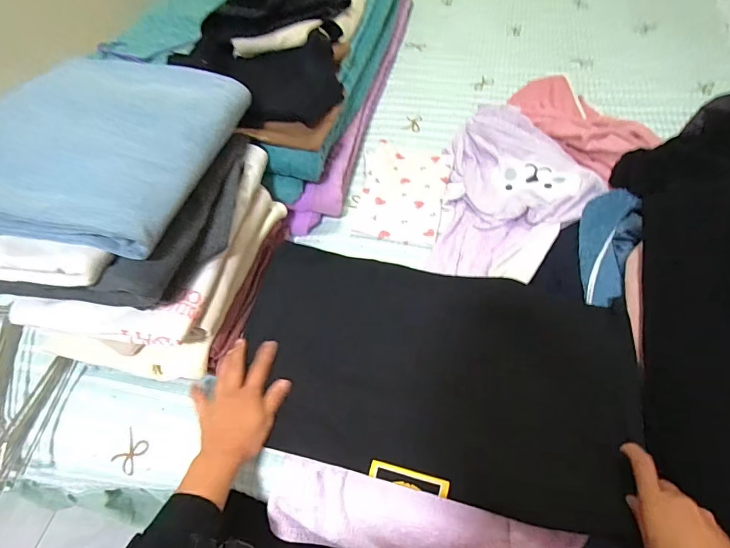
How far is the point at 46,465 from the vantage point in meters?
0.579

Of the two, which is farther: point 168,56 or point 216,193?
point 168,56

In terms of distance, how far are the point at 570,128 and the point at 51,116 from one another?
0.818 meters

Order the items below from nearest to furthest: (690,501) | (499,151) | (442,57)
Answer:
(690,501) → (499,151) → (442,57)

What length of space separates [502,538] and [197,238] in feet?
1.613

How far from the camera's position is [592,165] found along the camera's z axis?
771 mm

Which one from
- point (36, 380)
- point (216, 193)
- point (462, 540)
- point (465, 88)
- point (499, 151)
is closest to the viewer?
point (462, 540)

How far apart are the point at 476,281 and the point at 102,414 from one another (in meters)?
0.605

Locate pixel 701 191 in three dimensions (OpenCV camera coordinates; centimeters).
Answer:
(44.6, -10.9, 54.1)

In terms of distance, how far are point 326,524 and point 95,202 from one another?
1.434 feet

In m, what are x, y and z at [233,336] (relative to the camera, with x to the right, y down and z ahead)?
(-0.188, 0.090, 0.603)

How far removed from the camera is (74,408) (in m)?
0.605

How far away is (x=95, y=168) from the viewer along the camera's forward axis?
1.463 ft

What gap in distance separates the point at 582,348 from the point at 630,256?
147mm

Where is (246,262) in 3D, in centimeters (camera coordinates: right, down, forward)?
(-17.2, -1.7, 61.3)

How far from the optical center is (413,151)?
844 millimetres

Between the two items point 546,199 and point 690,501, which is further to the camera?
point 546,199

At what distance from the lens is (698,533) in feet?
1.192

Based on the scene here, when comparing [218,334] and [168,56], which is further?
[168,56]

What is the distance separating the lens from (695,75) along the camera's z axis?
0.987 metres

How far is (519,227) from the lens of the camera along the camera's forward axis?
27.59 inches

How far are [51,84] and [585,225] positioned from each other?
30.54 inches

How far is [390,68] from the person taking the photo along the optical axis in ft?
3.493
